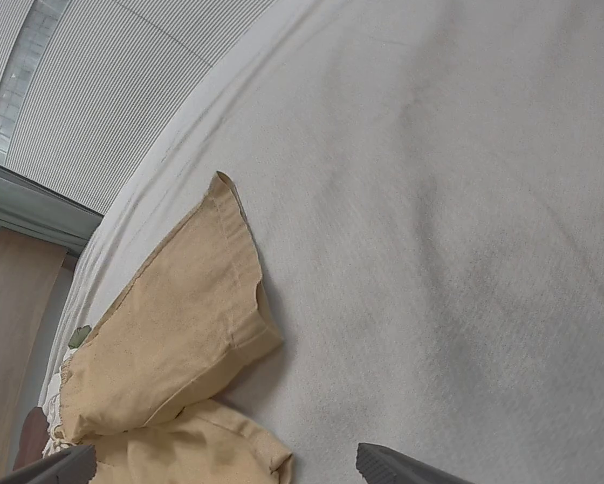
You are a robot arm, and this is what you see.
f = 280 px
### quick q: the surface at (x=40, y=221) farther from cam than the surface at (x=357, y=216)? Answer in JSON.
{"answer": true}

### Going by depth from the camera, is the surface at (x=383, y=452) the nearer one relative to the surface at (x=4, y=384)? Answer in JSON.
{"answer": true}

### I want to know how far the surface at (x=454, y=465) is from the camera. Give it in centimeters. Answer in JSON.
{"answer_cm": 7.3}

### whats closer to the camera the surface at (x=402, y=397) or the surface at (x=190, y=277)
Answer in JSON.
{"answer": "surface at (x=402, y=397)"}

